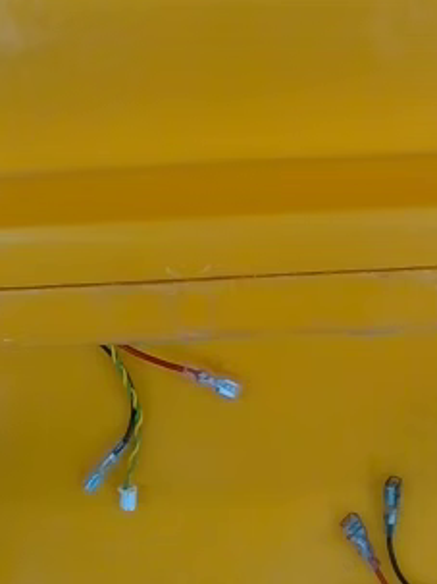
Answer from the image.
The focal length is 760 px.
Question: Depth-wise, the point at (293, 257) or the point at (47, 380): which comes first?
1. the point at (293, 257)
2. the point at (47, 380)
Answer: 1

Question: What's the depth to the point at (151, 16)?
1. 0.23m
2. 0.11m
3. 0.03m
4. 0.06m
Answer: 1

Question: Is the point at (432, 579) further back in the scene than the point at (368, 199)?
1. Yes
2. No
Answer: 1

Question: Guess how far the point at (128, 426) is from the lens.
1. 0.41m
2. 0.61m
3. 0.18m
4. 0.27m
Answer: 4

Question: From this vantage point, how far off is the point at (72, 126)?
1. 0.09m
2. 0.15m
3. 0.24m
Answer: 3

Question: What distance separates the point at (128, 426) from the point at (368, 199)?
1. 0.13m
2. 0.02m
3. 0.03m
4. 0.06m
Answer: 1

